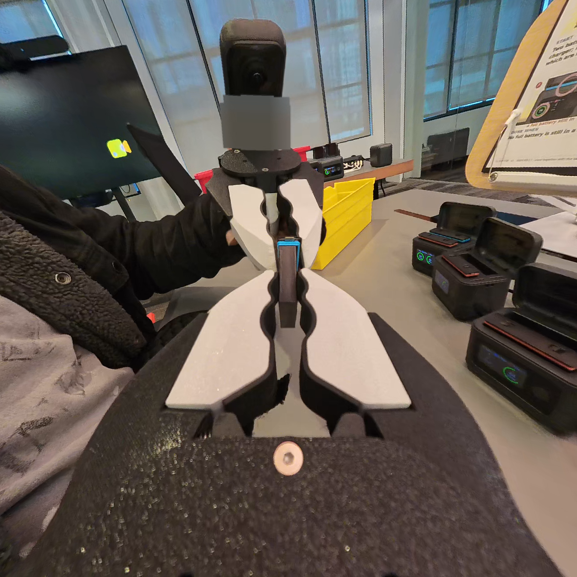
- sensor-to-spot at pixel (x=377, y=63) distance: 3478 mm
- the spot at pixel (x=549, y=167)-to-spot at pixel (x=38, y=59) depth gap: 1565 mm
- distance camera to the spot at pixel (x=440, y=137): 3817 mm
